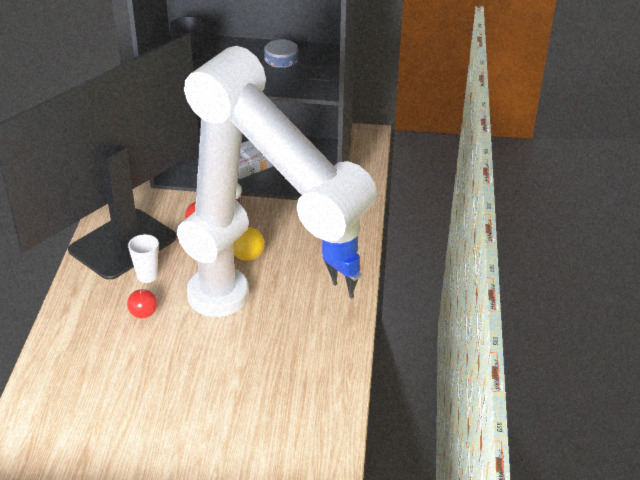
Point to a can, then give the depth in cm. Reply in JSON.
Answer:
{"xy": [281, 53], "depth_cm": 244.4}

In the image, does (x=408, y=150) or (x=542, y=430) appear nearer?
(x=542, y=430)

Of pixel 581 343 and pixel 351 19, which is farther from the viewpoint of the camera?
pixel 581 343

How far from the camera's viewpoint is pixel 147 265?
2266 millimetres

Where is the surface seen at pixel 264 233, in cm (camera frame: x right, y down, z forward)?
(-13.5, -1.6, 244.6)

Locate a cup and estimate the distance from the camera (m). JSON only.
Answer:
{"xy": [145, 257], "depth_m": 2.247}

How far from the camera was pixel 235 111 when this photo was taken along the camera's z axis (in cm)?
184.8

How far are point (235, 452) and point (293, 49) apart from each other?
102.3 centimetres

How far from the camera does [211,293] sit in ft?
7.265

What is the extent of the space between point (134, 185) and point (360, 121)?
75.1 centimetres

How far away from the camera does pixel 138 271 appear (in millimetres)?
2285

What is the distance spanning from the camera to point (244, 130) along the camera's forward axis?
186.0cm

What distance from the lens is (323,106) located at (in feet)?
8.786

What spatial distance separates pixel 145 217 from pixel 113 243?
0.387 ft

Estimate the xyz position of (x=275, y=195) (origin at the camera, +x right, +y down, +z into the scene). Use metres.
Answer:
(-0.113, -0.113, 2.546)

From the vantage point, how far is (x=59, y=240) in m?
3.623

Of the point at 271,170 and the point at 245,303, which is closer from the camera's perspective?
the point at 245,303

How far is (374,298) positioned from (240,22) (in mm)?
805

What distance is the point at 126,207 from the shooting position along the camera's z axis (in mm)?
2315
